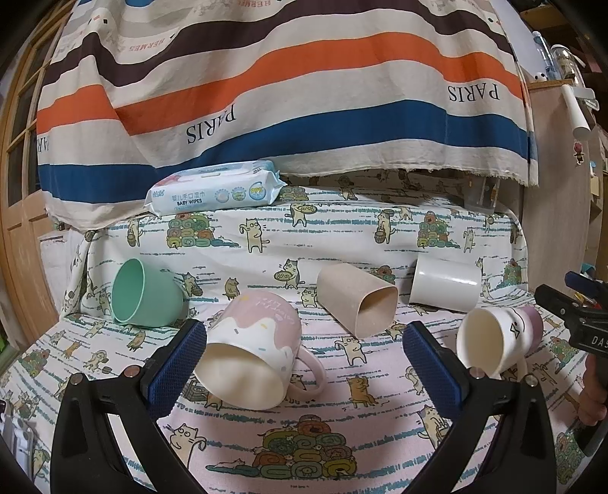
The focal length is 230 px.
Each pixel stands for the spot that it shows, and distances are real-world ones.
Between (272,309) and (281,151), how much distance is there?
0.283 m

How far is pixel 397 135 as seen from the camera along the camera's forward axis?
0.297m

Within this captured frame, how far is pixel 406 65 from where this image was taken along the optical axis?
0.249m

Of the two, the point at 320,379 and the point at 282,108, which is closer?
the point at 320,379

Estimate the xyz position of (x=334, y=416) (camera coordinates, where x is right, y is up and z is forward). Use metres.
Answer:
(0.027, -0.140, 0.164)

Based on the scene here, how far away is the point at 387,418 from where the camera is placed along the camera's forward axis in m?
0.155

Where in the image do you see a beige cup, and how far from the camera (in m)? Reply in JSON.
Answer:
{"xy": [357, 304], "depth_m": 0.251}

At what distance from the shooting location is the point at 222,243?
32.3 cm

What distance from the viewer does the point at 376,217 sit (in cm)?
33.8

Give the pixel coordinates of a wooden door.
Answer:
(19,228)

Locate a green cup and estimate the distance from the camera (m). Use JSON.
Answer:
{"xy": [144, 295], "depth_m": 0.235}

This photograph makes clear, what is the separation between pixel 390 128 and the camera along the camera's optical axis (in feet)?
0.995

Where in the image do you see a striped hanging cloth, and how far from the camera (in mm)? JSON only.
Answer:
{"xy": [304, 95], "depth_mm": 315}

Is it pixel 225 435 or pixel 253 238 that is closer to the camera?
pixel 225 435

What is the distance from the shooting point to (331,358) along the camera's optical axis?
0.790 feet

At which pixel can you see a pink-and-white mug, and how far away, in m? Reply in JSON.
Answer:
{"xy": [251, 350], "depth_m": 0.148}

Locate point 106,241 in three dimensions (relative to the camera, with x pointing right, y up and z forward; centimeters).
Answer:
(-33.2, 2.1, 29.1)

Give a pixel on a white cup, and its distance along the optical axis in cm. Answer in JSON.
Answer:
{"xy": [445, 289], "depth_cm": 29.7}

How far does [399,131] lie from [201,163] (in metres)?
0.348

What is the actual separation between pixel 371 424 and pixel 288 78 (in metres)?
0.465

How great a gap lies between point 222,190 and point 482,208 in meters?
0.478

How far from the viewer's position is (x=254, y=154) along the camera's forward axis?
0.379 m
